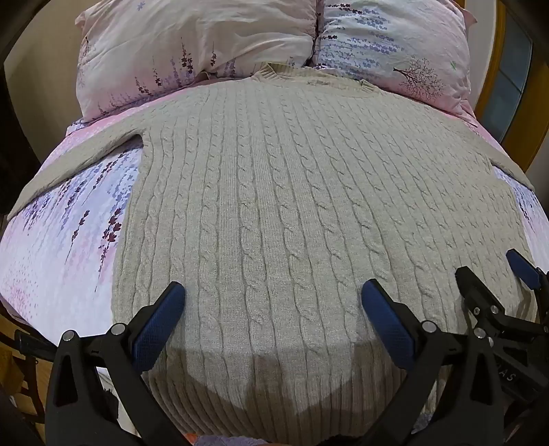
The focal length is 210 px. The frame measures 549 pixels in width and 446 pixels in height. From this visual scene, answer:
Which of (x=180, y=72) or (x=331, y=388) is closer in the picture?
(x=331, y=388)

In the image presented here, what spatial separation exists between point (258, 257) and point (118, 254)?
97 millimetres

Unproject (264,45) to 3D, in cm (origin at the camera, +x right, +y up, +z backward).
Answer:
(-1.6, 30.8, -26.8)

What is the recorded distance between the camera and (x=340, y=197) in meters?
0.145

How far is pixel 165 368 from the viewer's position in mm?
81

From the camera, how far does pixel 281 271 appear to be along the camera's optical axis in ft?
0.376

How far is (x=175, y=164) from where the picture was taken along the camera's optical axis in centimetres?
16.8

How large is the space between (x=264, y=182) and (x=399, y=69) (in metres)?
0.397

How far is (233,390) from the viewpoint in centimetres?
7.8

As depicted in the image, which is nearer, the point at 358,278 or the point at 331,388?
the point at 331,388

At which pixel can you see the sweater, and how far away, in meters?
[274,213], 0.137 meters

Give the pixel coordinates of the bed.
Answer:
(51, 247)

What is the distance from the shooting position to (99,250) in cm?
12.7

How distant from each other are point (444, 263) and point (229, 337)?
14.8 cm

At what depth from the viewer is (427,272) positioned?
0.359 ft

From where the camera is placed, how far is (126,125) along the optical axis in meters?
0.244

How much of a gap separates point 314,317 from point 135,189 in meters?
0.165

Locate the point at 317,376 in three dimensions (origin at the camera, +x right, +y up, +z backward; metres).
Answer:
(0.022, -0.075, -0.083)

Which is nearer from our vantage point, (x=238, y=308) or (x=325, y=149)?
(x=238, y=308)
